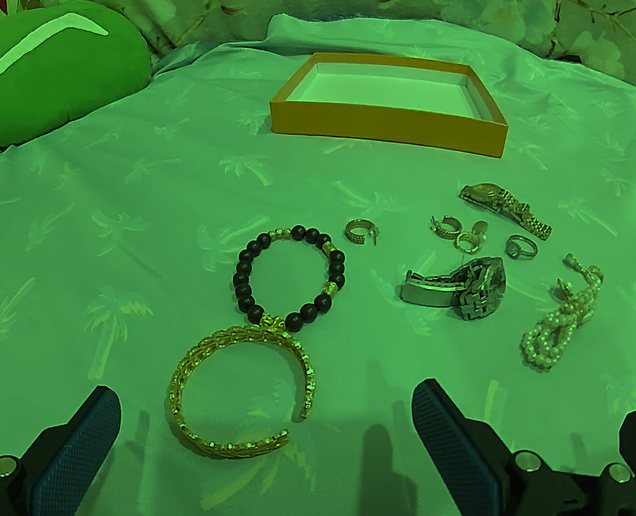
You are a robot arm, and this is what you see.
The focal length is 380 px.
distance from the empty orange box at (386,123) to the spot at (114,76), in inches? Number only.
16.8
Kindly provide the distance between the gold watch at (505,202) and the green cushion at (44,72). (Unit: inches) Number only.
23.0
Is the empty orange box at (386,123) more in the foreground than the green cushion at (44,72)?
Yes
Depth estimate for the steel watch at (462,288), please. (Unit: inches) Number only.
6.6
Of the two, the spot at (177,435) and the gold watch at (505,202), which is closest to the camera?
spot at (177,435)
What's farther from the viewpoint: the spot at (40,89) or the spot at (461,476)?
spot at (40,89)
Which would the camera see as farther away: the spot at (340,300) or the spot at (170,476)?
spot at (340,300)
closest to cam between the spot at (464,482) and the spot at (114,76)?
spot at (464,482)
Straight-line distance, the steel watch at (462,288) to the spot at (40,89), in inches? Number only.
22.3
